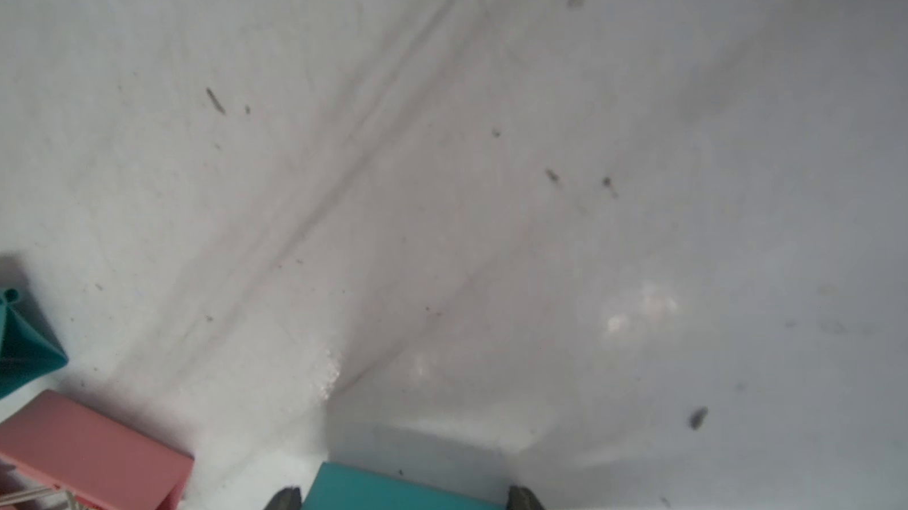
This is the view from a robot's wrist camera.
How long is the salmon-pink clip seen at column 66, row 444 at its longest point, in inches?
2.0
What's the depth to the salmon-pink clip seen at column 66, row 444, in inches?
4.2
